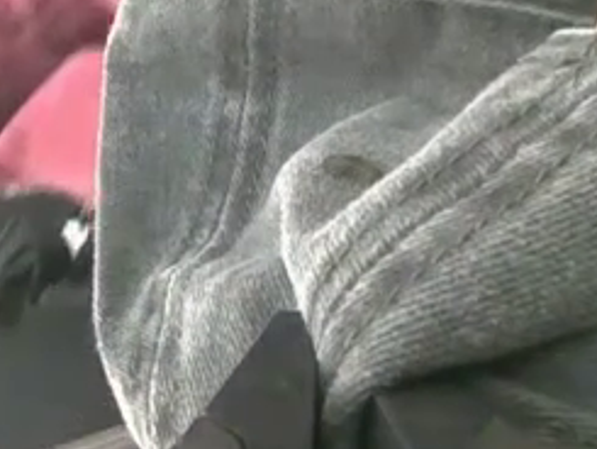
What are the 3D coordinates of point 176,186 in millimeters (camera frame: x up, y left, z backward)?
(7, 22, -138)

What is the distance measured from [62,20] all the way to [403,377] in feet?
0.874

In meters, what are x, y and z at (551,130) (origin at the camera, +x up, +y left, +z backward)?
(0.011, -0.031, -0.097)

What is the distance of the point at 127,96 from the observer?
0.458ft

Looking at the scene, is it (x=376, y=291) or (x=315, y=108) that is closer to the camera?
(x=376, y=291)

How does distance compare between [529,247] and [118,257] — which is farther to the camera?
[118,257]

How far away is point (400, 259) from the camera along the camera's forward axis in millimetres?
89

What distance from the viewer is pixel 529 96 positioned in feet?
0.324

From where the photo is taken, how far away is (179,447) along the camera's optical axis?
66 millimetres

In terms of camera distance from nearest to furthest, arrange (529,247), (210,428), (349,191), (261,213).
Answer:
(210,428) → (529,247) → (349,191) → (261,213)

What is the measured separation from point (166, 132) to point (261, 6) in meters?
0.028

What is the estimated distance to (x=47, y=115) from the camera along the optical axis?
29.0 cm

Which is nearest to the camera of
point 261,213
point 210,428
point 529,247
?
point 210,428

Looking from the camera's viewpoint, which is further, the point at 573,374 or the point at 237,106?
the point at 237,106

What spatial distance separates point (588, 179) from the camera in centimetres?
9.4

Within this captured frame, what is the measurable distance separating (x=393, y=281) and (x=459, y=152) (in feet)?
0.062

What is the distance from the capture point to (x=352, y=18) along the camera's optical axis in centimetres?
13.9

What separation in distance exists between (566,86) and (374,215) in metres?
0.030

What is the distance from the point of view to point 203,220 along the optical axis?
137 millimetres

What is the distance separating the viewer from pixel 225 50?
0.139 meters

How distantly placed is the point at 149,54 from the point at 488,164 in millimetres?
70

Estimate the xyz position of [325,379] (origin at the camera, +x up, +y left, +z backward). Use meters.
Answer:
(-0.016, -0.003, -0.083)
